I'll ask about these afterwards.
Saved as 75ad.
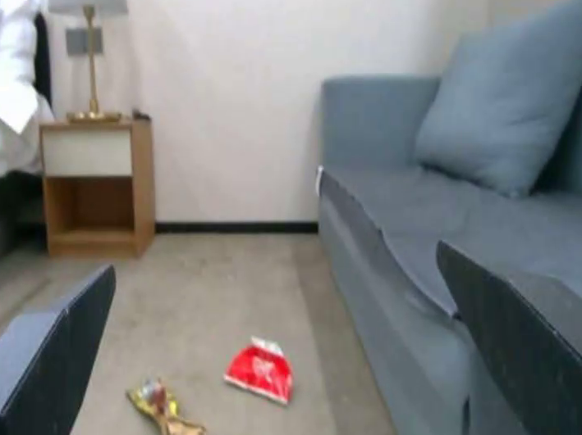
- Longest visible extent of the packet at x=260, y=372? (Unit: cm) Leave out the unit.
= 15.3
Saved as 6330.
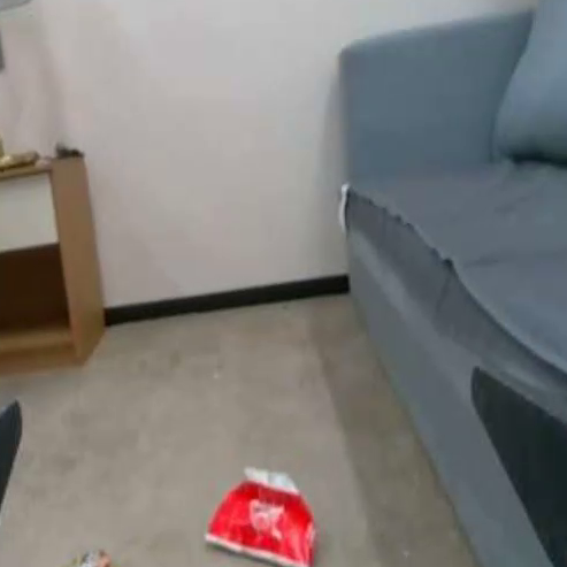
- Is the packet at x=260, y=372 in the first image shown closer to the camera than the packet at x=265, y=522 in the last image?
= no
